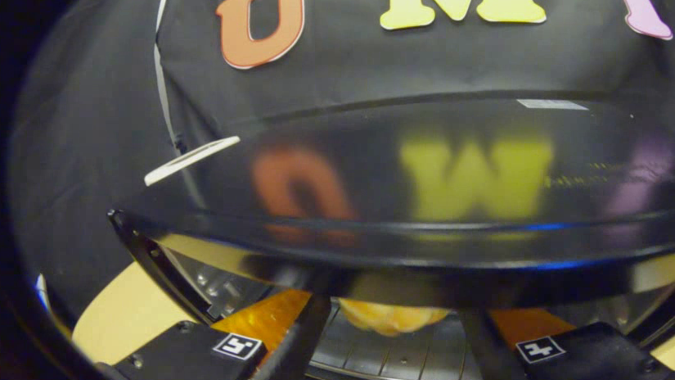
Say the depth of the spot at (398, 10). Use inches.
About 17.0 in.
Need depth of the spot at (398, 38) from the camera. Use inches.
About 18.1 in.
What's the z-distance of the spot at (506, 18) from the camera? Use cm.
About 33.3 cm.
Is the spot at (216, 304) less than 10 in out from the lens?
Yep.
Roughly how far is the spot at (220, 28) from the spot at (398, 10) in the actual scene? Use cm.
About 54.0 cm.
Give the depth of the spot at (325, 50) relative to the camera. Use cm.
About 54.0 cm.
